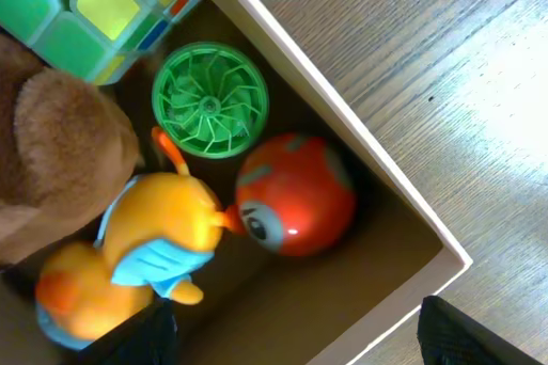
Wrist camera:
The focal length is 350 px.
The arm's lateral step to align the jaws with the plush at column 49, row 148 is 3.0 inches to the left.
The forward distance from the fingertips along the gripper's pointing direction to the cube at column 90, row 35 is 2.1 inches.
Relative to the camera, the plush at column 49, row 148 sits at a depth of 4.0 inches.
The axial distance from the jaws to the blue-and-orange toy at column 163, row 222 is 2.4 inches.
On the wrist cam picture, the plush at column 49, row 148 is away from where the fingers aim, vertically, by 1.5 inches up.
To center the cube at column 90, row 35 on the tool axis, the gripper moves 2.7 inches to the left and 2.7 inches up.
